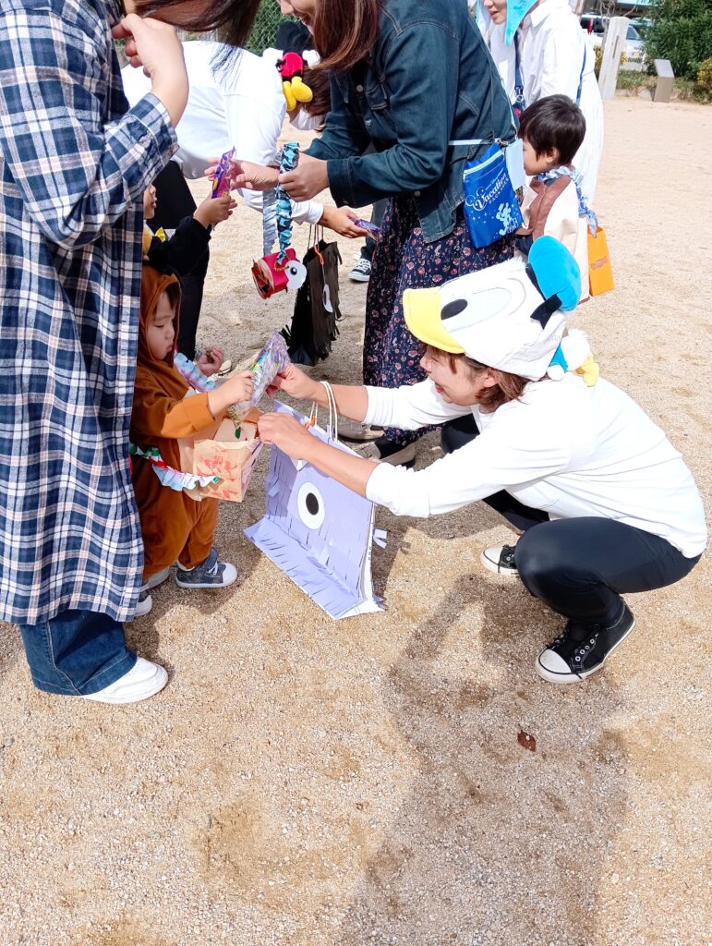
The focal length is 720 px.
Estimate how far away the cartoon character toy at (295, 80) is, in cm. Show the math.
Edge pixels: (288, 52), (301, 108)
Actual size ≈ 16.9 cm
Size in the image = √((301 − 288)² + (108 − 52)²) = 57 px
Depth = focal length × actual size ÷ size in the image = 720 × 16.9 ÷ 57 = 213.5 cm
